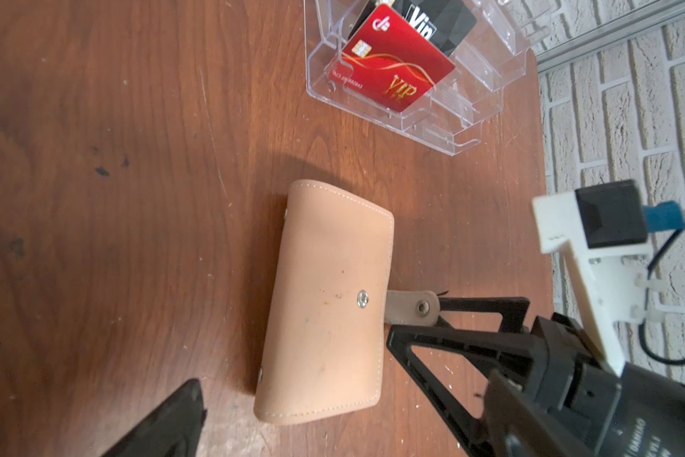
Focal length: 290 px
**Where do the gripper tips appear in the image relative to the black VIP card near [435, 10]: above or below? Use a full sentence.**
In the image, the gripper tips are below the black VIP card near [435, 10].

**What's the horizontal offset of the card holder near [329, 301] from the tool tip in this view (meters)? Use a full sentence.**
I need to move sideways to line up with the card holder near [329, 301], and the move is 0.009 m to the left.

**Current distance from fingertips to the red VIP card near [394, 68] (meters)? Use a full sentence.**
Distance from the claw tips to the red VIP card near [394, 68] is estimated at 0.182 m.

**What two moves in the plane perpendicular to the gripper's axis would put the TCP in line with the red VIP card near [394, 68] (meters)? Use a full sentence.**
The in-plane displacement from the gripper axis to the red VIP card near [394, 68] amounts to 0.034 m to the right and 0.089 m up.

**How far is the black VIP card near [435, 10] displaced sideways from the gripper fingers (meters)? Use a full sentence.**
Taken left-right from the claw, the black VIP card near [435, 10] is located 0.056 m to the right.

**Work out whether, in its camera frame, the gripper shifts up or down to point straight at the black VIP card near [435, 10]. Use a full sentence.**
In my own camera frame, to point at the black VIP card near [435, 10] I have to go up.

